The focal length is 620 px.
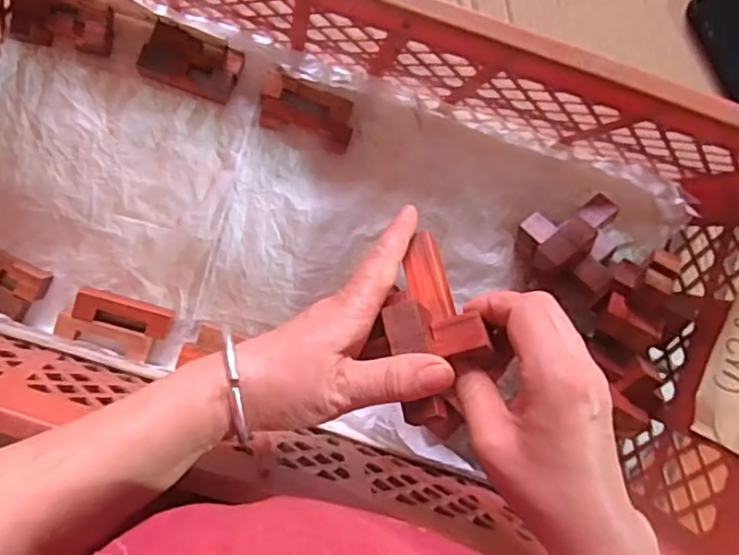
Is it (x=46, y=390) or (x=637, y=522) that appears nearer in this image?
(x=637, y=522)

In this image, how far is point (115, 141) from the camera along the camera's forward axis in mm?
499

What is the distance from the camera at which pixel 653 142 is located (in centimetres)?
49.4

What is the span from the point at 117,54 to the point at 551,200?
0.406 metres

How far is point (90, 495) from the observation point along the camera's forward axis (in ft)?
1.025

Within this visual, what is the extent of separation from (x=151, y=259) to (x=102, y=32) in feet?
0.649

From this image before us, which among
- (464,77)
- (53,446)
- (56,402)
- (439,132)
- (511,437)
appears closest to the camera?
(53,446)

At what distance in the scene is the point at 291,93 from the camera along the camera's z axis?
51.1 centimetres

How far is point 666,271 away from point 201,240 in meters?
0.381

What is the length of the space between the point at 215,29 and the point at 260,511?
1.239ft

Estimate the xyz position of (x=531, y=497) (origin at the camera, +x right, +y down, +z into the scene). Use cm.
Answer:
(8.0, 11.0, 34.0)

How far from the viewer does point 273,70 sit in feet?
1.636

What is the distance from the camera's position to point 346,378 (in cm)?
34.9

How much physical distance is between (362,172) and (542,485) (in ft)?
1.002

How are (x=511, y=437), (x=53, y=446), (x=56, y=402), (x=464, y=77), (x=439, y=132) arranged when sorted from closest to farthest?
(x=53, y=446), (x=511, y=437), (x=56, y=402), (x=464, y=77), (x=439, y=132)

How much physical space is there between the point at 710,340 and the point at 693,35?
29.3cm

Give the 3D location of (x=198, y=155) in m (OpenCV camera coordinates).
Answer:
(-0.148, -0.105, 0.511)

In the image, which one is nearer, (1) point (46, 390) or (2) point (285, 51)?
(1) point (46, 390)

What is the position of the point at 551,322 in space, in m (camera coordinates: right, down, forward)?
(0.098, 0.023, 0.357)

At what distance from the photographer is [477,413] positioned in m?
0.367

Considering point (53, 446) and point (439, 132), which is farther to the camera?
point (439, 132)

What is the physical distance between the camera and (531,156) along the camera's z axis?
563 mm

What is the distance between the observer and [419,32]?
1.327 feet
